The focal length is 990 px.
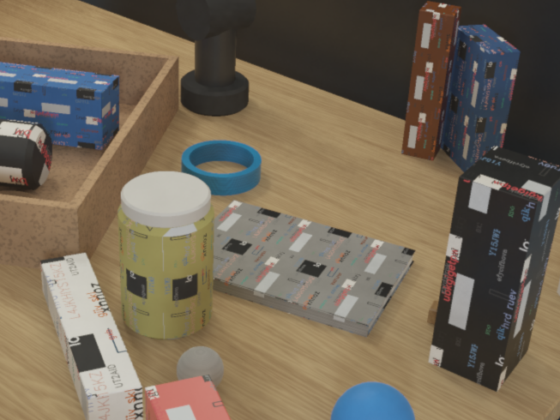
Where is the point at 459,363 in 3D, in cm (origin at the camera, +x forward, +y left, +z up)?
(87.0, -15.8, -13.6)

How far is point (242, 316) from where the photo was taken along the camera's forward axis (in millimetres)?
936

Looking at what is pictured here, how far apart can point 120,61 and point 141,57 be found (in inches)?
1.19

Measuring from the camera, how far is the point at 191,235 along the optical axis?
2.773 ft

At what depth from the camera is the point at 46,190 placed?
3.655 feet

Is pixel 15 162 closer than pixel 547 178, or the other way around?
pixel 547 178

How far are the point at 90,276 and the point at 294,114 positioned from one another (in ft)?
1.617

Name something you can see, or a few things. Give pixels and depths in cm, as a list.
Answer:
- box [496, 265]: 80.6 cm

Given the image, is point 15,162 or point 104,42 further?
point 104,42

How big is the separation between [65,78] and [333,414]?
0.616 meters

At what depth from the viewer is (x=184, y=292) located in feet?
2.860

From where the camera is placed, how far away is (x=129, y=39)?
1529 mm

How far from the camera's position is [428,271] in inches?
40.09

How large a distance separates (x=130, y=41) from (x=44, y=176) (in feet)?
1.526

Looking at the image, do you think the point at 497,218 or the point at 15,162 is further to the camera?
the point at 15,162

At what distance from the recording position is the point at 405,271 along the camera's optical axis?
39.85 inches

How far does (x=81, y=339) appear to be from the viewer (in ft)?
2.745

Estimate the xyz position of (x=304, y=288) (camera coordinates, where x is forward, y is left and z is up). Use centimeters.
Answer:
(95.6, -2.4, -7.6)
